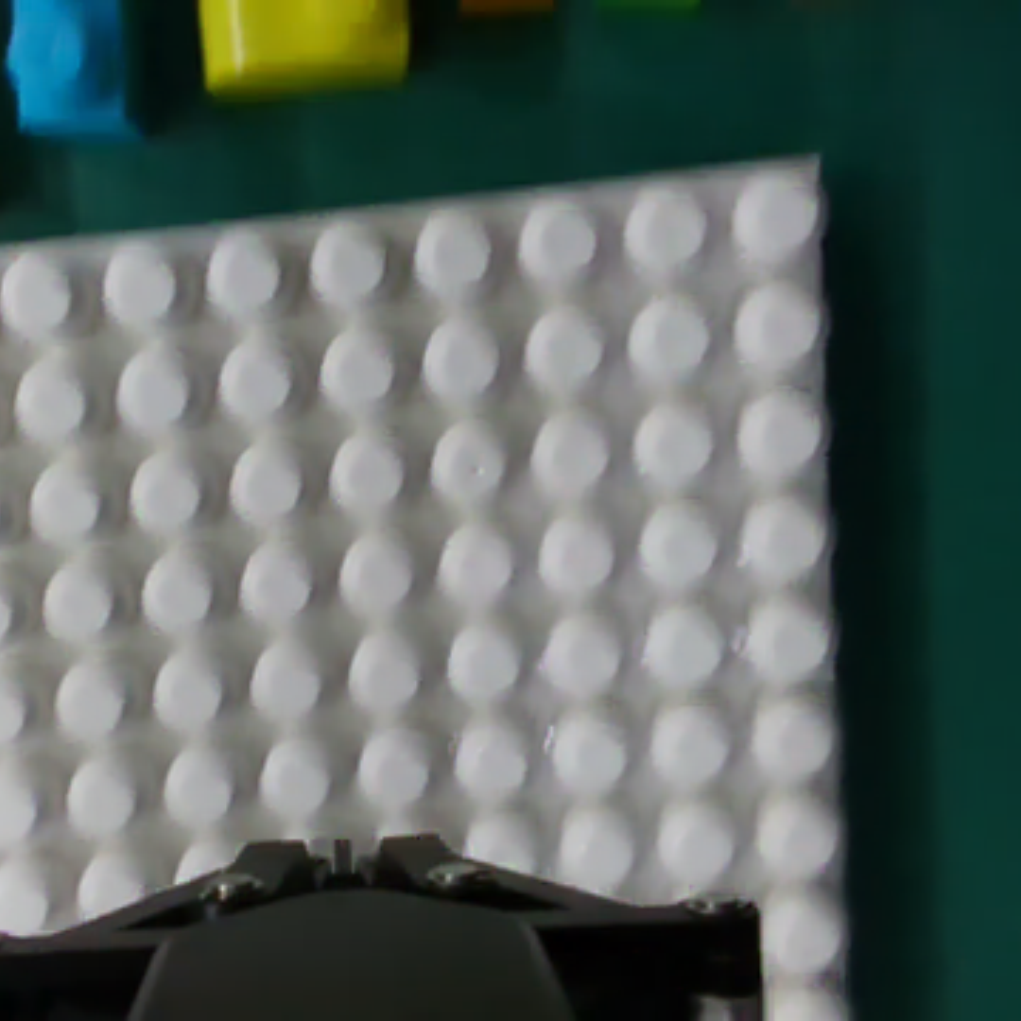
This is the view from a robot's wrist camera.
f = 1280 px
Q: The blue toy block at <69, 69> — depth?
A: around 0.360 metres
